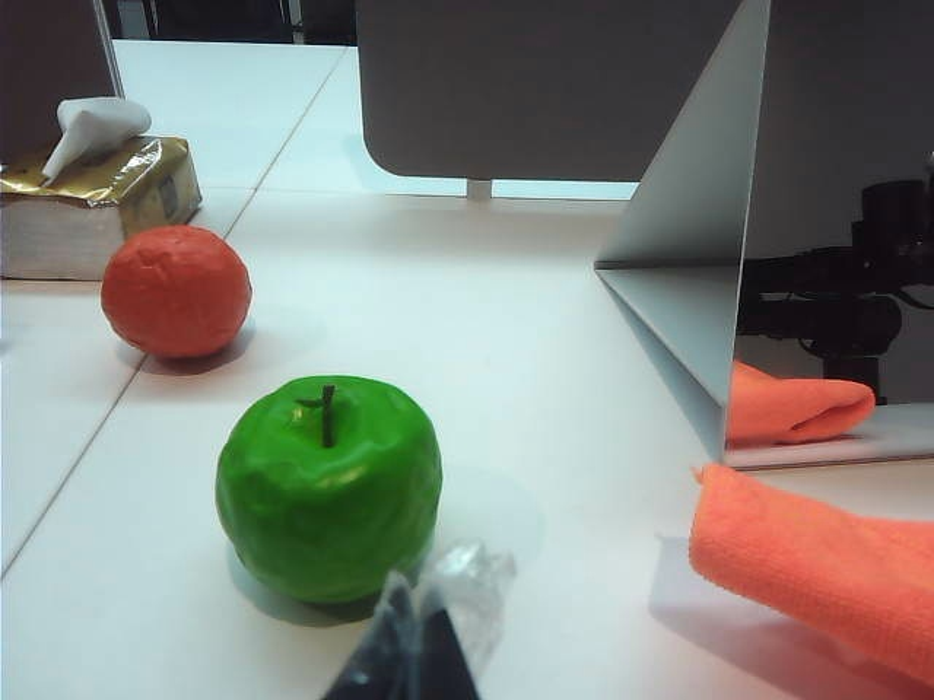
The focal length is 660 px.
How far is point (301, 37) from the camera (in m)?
3.402
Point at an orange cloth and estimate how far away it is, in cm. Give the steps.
Position in the image: (774, 409)
Endpoints: (730, 402), (865, 418)
Apparent size = √((865 − 730)² + (418 − 402)²) = 136 px
Actual size ≈ 6.7 cm
Distance from the camera = focal length × actual size / apparent size = 660 × 6.7 / 136 = 32.5 cm
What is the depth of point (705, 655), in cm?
23.8
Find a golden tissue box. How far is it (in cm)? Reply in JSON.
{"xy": [63, 229], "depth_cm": 42.9}
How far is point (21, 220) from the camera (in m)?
0.426
